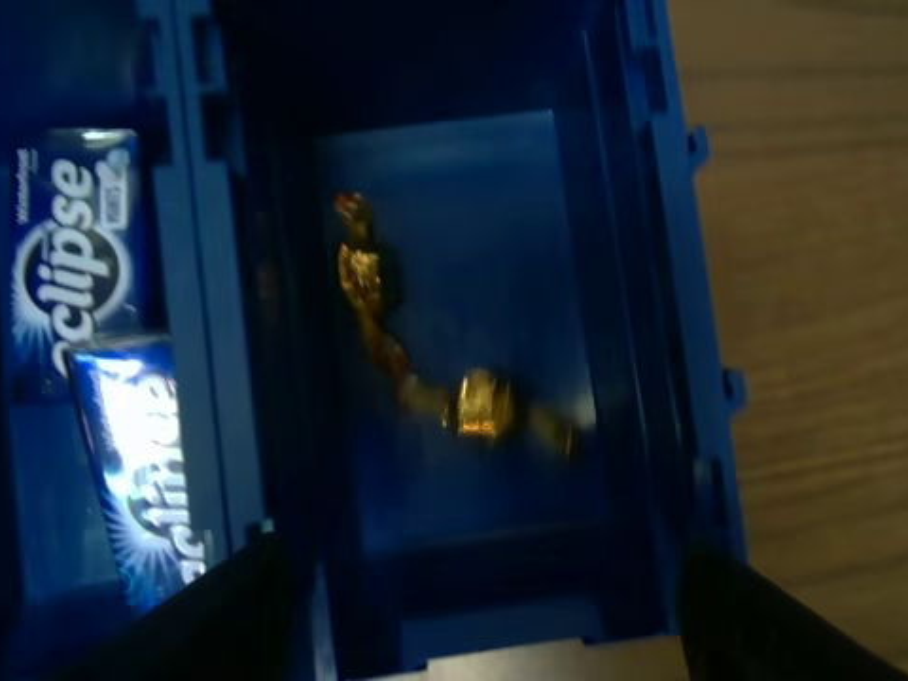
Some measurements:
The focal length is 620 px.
Along the gripper's pointing direction, would the gold candies at <483, 405> lie beyond a 6 inches advance?
(A) Yes
(B) No
(B)
